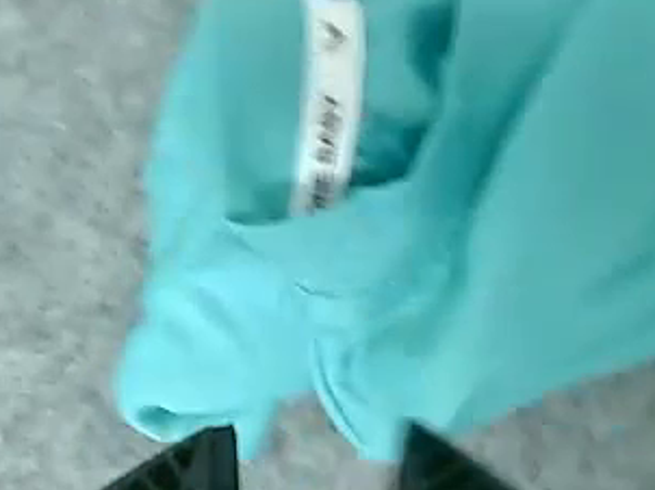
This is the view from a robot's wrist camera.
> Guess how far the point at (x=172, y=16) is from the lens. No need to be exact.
Close to 23 centimetres.
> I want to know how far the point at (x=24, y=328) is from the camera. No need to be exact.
Its depth is about 24 centimetres.
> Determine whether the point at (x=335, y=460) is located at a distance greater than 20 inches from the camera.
no
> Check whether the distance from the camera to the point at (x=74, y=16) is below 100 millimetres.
no
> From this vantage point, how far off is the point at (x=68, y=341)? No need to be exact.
It's about 24 centimetres away.
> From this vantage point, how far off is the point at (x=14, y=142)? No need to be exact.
Roughly 24 centimetres from the viewpoint.
